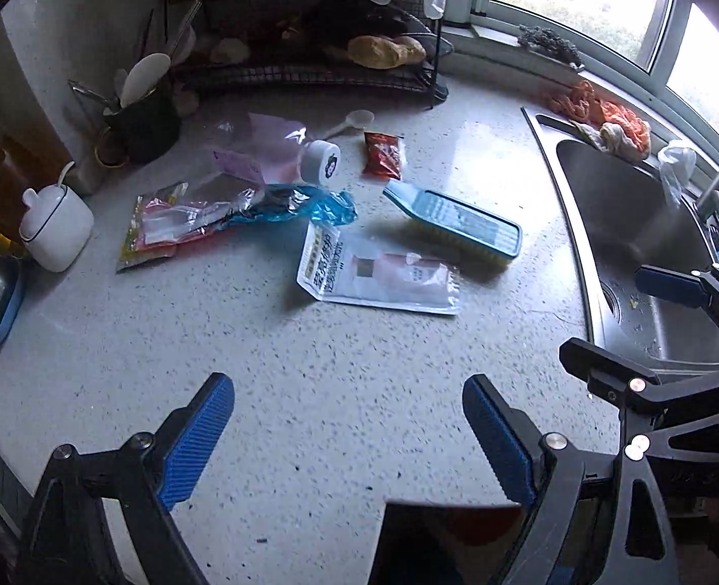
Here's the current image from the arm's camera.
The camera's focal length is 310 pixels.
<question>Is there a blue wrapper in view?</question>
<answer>yep</answer>
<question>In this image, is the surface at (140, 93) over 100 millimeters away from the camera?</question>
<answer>yep</answer>
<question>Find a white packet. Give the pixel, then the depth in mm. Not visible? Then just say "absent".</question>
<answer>(382, 276), 224 millimeters</answer>
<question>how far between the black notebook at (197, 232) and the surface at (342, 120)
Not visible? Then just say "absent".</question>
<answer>absent</answer>
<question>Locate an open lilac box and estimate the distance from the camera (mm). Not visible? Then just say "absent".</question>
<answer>absent</answer>
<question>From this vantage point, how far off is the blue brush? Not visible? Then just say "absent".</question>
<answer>I'd say 230 millimeters.</answer>
